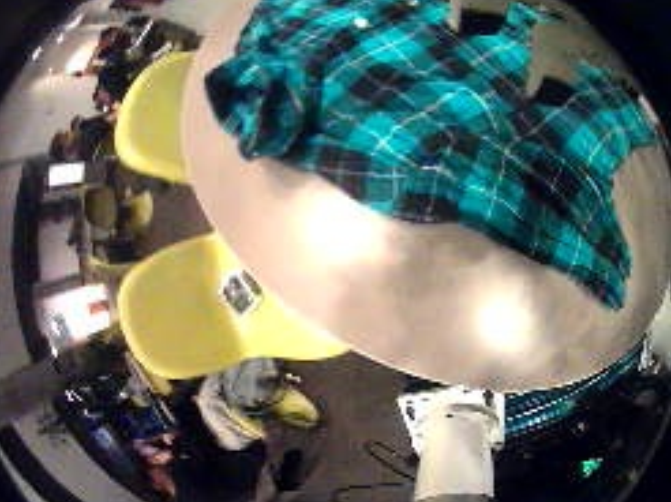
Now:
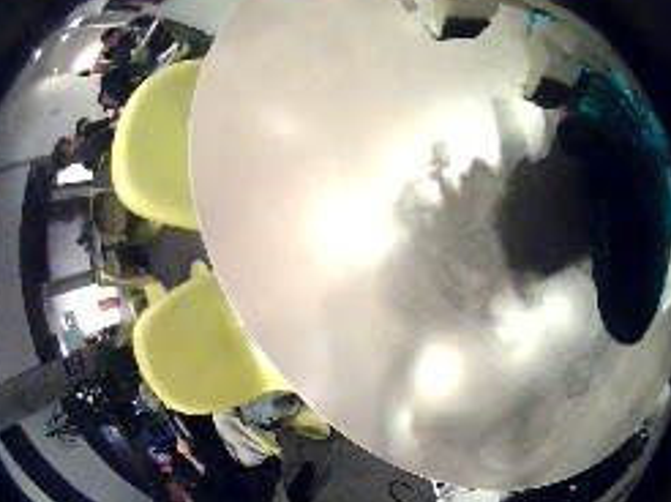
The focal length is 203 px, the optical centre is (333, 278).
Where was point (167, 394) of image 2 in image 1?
[149, 354]
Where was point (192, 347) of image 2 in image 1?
[175, 309]
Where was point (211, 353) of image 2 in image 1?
[193, 316]
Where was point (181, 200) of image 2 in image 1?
[177, 159]
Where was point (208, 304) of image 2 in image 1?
[193, 268]
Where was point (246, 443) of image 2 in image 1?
[231, 426]
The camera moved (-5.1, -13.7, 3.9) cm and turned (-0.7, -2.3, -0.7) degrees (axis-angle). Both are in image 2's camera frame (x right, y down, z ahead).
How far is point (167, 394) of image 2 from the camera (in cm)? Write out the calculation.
Match in image 1: (149, 354)
Lens distortion: too large to triangulate
Depth by eye ≈ 46.3 cm
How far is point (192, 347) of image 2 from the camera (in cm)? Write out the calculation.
Match in image 1: (175, 309)
Lens distortion: too large to triangulate
Depth by eye ≈ 57.1 cm
